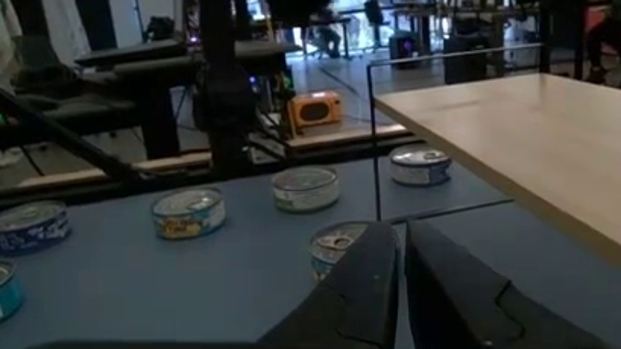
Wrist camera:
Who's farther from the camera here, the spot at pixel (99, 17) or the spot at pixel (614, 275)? It's the spot at pixel (99, 17).
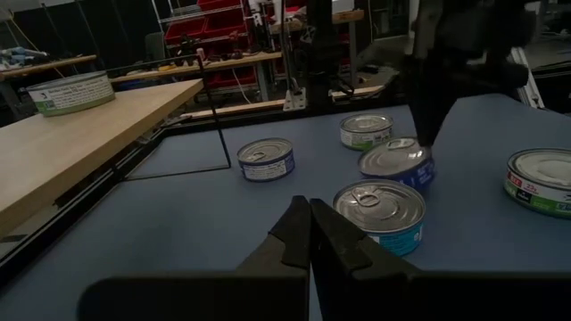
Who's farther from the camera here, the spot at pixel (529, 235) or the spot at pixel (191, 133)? It's the spot at pixel (191, 133).
